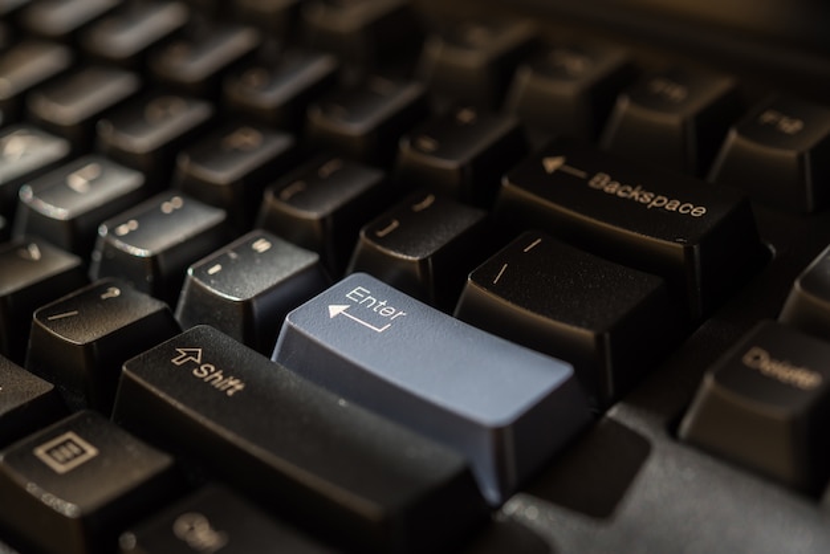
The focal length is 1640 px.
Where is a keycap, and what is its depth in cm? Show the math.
Position in the image: (436, 377)
Edges: (293, 310), (572, 438)
Size in pixels = sqrt((572 - 293)^2 + (438 - 310)^2) = 307 px
Real size: about 3.6 cm
Depth = focal length * real size / size in pixels = 1640 * 3.6 / 307 = 19.2 cm
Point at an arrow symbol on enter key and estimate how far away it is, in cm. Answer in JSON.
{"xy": [342, 312], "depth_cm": 20.3}
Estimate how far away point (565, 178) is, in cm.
22.2
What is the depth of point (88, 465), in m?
0.189
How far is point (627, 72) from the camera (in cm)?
25.1
